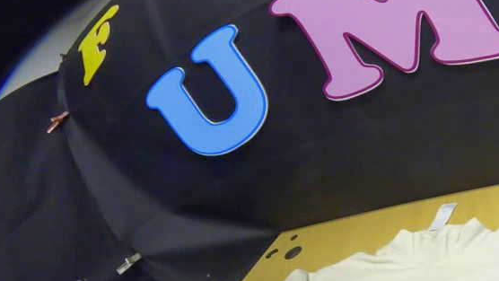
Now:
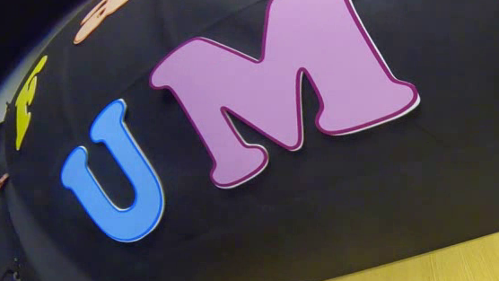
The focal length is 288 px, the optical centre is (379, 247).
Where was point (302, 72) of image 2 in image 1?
[421, 13]
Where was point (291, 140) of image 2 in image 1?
[407, 64]
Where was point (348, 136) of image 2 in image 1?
[457, 66]
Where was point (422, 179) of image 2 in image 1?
out of view
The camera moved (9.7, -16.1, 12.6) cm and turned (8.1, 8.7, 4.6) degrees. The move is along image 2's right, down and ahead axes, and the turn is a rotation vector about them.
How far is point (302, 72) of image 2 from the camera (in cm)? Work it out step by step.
Match in image 1: (421, 13)
Lens distortion: too large to triangulate
Depth by eye ~ 33.4 cm
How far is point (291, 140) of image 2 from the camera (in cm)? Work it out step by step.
Match in image 1: (407, 64)
Lens distortion: too large to triangulate
Depth by eye ~ 40.7 cm
